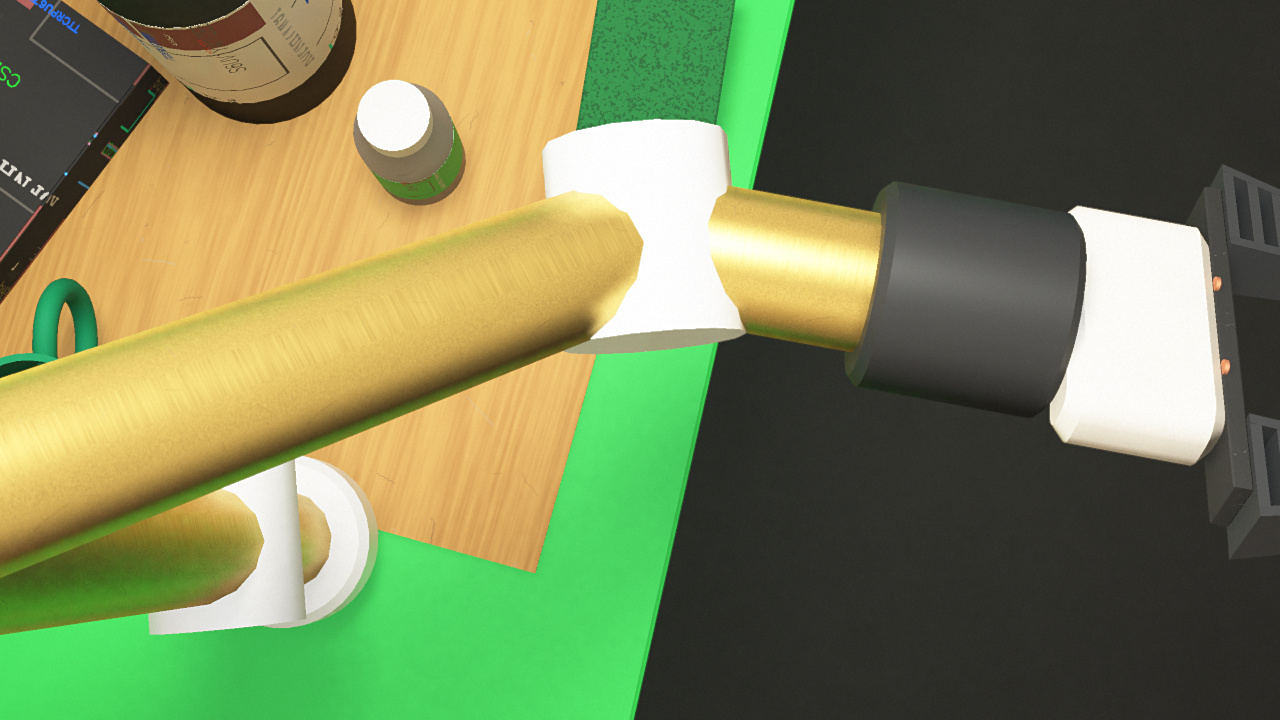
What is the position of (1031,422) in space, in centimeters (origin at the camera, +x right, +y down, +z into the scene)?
(35.8, 5.7, 157.0)

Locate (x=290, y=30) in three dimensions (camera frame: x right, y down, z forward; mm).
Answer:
(-144, -136, 706)

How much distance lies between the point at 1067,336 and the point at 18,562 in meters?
0.294

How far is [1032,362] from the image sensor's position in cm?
50.5

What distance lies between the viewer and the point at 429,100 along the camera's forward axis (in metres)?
0.733

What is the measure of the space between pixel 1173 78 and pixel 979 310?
1197 millimetres

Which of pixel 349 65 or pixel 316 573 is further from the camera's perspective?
pixel 349 65

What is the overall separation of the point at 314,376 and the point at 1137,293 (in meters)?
0.253

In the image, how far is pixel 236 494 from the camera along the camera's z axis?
2.043ft

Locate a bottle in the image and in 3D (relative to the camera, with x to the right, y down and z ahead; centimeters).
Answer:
(409, 142), at (-9.6, -9.0, 71.3)

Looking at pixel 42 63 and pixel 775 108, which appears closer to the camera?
pixel 42 63

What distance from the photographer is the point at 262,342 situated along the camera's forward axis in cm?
42.9

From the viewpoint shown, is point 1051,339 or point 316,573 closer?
point 1051,339

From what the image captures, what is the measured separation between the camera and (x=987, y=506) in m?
1.562

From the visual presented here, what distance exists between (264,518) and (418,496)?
163 millimetres

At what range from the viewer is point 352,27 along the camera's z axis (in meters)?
0.796

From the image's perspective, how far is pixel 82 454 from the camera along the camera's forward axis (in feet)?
1.297

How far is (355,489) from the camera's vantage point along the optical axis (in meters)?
0.763
